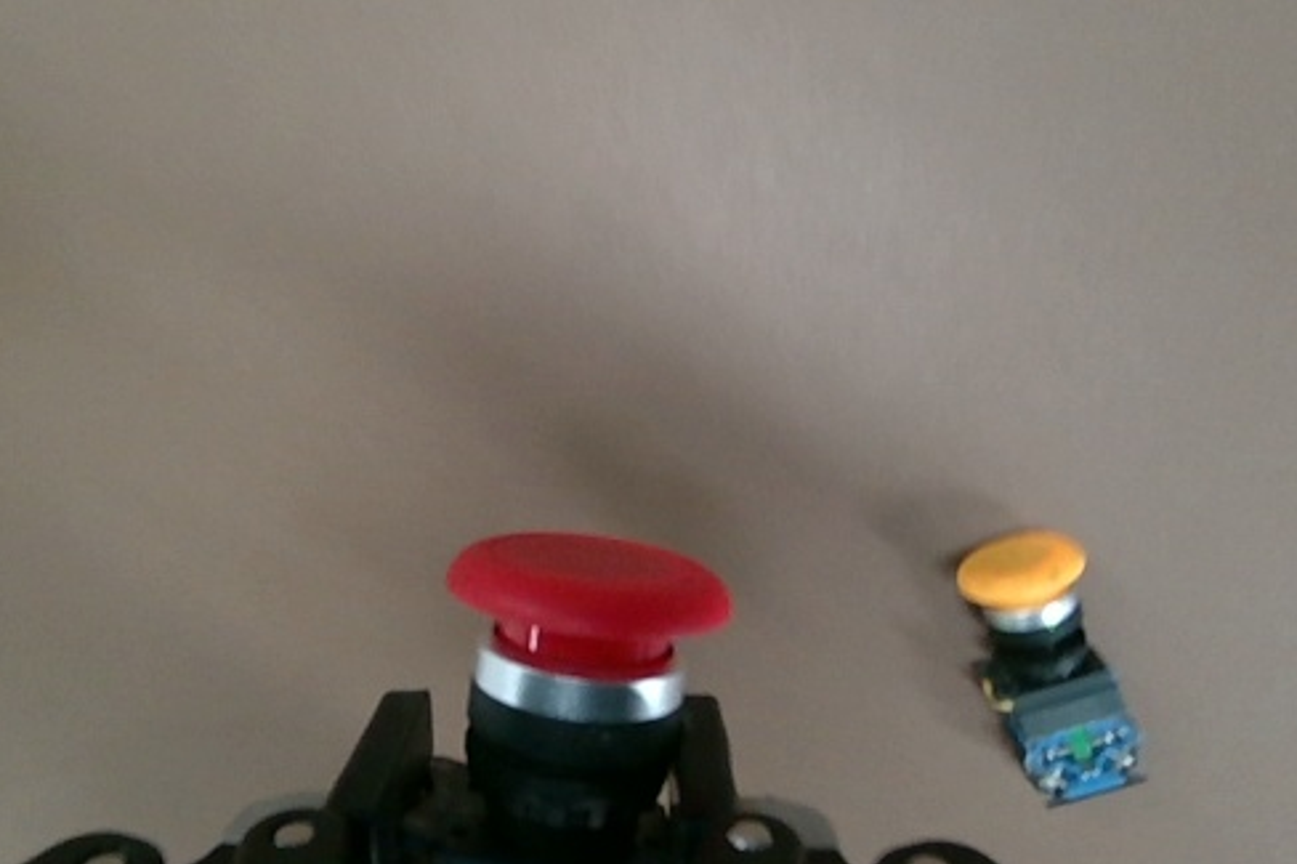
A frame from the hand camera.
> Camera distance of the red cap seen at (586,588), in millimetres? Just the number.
144
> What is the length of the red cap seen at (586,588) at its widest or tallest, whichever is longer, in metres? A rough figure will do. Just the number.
0.04
